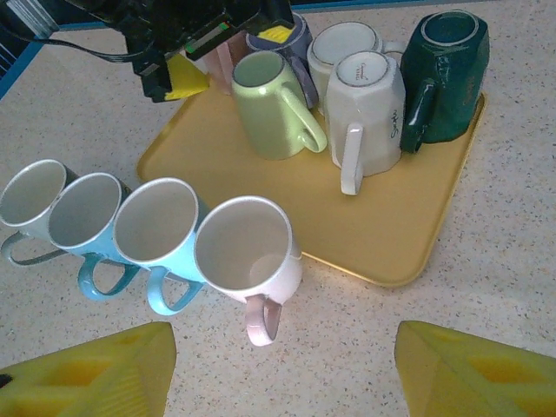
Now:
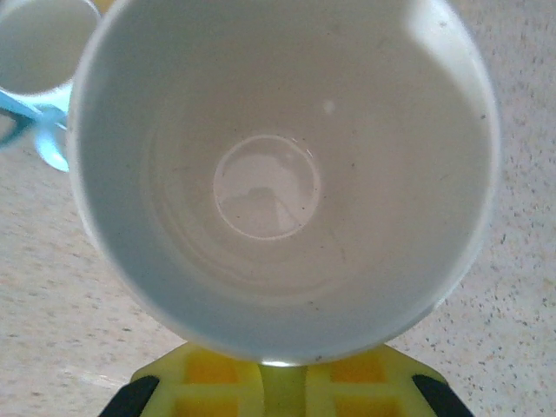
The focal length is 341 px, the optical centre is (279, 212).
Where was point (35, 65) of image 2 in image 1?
[146, 230]
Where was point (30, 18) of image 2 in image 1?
[147, 200]
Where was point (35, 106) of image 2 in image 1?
[148, 267]
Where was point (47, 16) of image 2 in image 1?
[158, 196]
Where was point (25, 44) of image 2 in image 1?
[141, 217]
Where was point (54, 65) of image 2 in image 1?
[158, 227]
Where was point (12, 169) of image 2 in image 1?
[119, 307]
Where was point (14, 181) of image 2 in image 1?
[120, 317]
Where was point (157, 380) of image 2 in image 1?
on the gripper
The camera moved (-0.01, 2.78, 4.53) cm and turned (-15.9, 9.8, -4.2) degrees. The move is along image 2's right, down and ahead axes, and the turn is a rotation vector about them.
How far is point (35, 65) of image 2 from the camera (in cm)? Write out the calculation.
Same point in image 1: (146, 230)
Lens distortion: small
With the camera's turn undone = (146, 230) rotated by (15.9, -9.8, 4.2) degrees = (70, 118)
Disparity in y = 118 - 65 = 53 px
Pixels from centre = 118 - 212 = -94 px
Depth = (focal length * move down - pixels from centre * move ahead) / disparity = (341 * 2.78 - (-94) * 4.53) / 53 = (947.98 - (-425.82)) / 53 = 1373.8 / 53 = 25.9 cm
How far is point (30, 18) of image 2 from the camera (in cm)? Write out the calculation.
Same point in image 1: (147, 200)
Lens distortion: small
With the camera's turn undone = (147, 200) rotated by (15.9, -9.8, 4.2) degrees = (69, 82)
Disparity in y = 82 - 18 = 64 px
Pixels from centre = 82 - 212 = -130 px
Depth = (focal length * move down - pixels from centre * move ahead) / disparity = (341 * 2.78 - (-130) * 4.53) / 64 = (947.98 - (-588.9)) / 64 = 1536.88 / 64 = 24.0 cm
